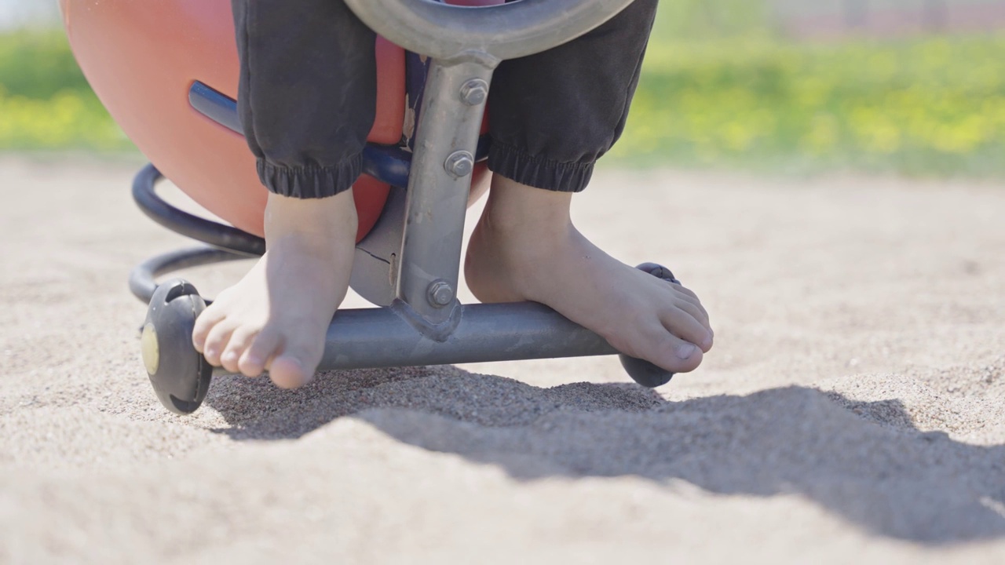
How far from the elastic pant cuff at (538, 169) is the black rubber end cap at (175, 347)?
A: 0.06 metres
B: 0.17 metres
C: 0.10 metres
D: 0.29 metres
D
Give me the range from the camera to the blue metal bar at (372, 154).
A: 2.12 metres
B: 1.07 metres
B
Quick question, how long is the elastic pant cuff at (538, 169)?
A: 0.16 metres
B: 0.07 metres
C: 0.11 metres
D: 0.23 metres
B
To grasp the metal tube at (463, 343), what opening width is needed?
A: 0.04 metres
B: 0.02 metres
A
